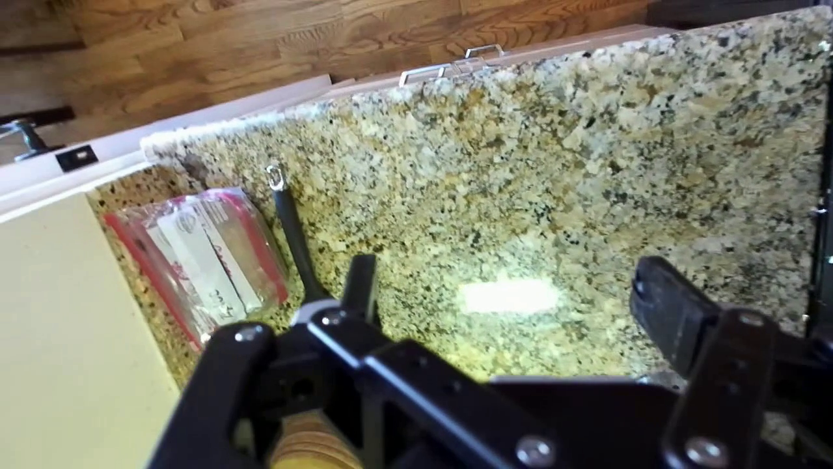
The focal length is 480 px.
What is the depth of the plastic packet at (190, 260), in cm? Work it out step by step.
Actual size ≈ 15.8 cm
Edges: (151, 282), (262, 220)
Size in pixels = √((262 - 151)² + (282 - 220)²) = 127 px
Distance from the camera = focal length × actual size / size in pixels = 480 × 15.8 / 127 = 59.7 cm
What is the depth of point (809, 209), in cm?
47.2
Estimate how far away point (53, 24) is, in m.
1.686
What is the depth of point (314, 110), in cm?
56.0
